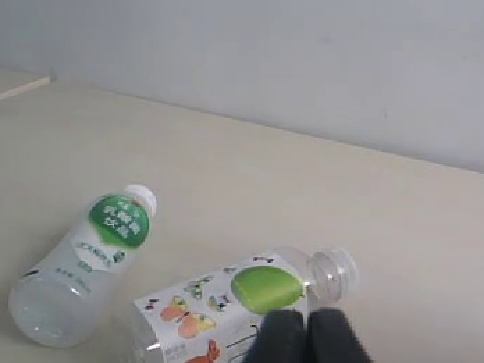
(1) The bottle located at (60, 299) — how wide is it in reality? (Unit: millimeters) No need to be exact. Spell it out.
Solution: fifty-seven millimetres
